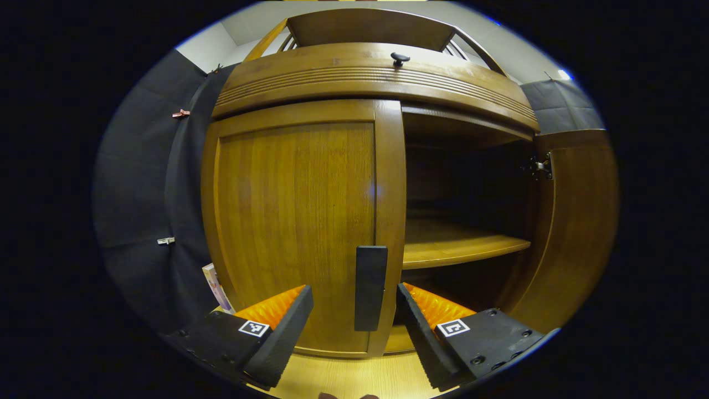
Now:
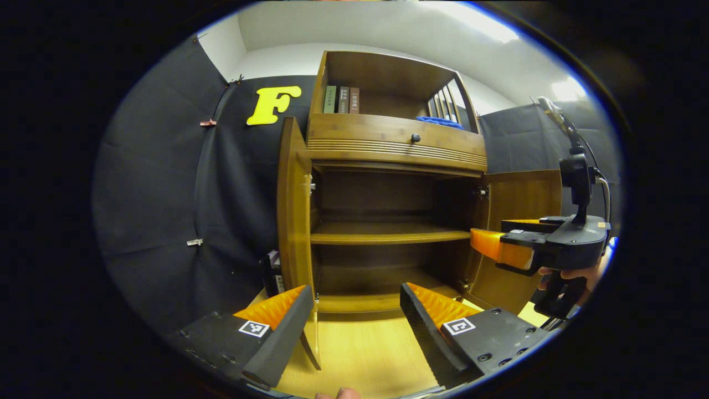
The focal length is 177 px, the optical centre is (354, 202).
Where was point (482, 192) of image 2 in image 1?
[538, 165]
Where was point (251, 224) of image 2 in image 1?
hidden
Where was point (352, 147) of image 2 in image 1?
[280, 83]
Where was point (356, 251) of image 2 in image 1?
hidden
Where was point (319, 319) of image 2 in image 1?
hidden
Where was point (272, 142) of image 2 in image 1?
hidden
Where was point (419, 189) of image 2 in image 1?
[430, 171]
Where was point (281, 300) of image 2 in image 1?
on the gripper
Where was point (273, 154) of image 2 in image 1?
hidden
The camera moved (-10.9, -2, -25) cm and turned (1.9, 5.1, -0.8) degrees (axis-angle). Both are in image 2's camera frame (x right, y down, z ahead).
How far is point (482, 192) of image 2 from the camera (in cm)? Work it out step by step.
Same point in image 1: (538, 165)
Lens distortion: too large to triangulate
Estimated depth: about 43.9 cm
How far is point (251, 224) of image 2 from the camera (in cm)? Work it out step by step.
Same point in image 1: hidden, so can't triangulate
Estimated depth: about 78.5 cm
